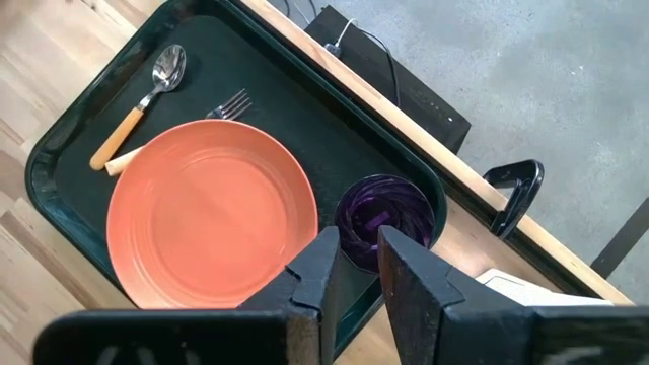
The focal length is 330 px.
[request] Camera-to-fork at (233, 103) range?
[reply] 42.4 cm
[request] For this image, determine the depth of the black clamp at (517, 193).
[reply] 37.5 cm
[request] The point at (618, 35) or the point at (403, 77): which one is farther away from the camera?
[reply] The point at (618, 35)
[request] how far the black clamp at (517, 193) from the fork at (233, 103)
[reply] 36.2 cm
